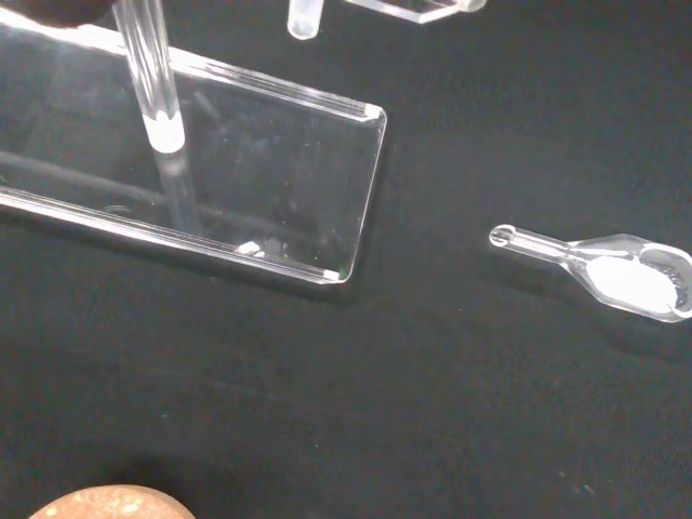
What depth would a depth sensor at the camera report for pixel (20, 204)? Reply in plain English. The z-distance from the camera to pixel (20, 204) is 29.8 centimetres.
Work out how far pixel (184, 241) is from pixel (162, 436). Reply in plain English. Pixel (184, 241) and pixel (162, 436) are 8.6 centimetres apart.
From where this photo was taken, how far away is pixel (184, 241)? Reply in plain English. The image puts pixel (184, 241) at a depth of 30.4 centimetres.
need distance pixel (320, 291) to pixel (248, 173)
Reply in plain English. The segment joining pixel (320, 291) and pixel (248, 173) has a length of 6.7 centimetres.
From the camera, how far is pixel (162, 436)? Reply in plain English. Measured from the camera, pixel (162, 436) is 27.8 centimetres away.
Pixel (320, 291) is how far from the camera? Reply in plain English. Pixel (320, 291) appears at a camera distance of 30.7 centimetres.
